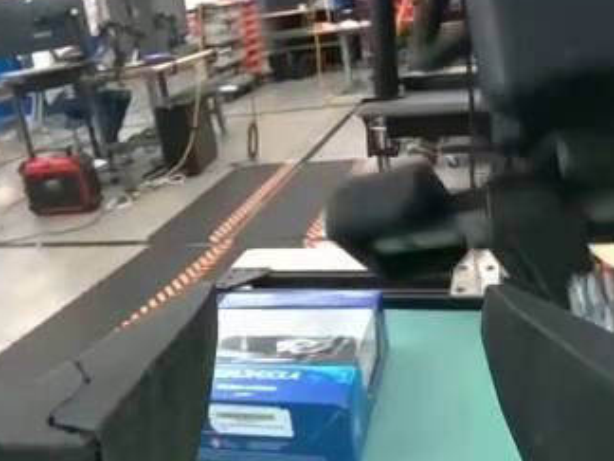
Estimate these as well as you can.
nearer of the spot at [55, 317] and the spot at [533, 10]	spot at [533, 10]
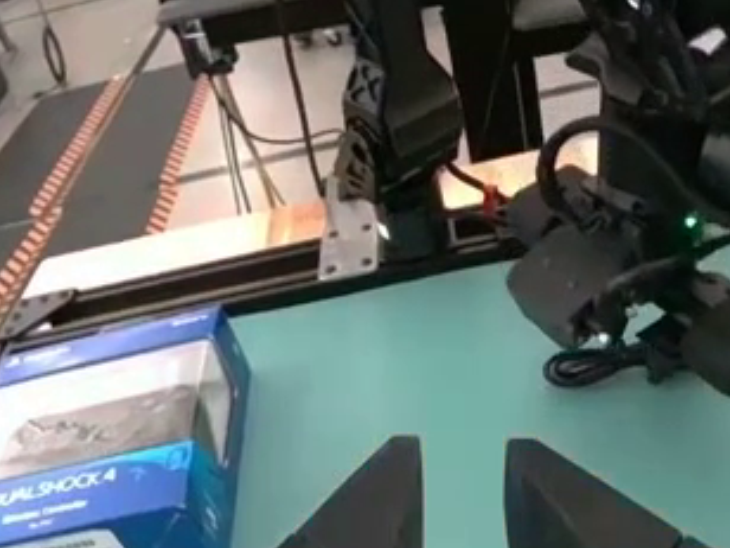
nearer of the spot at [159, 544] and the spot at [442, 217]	spot at [159, 544]
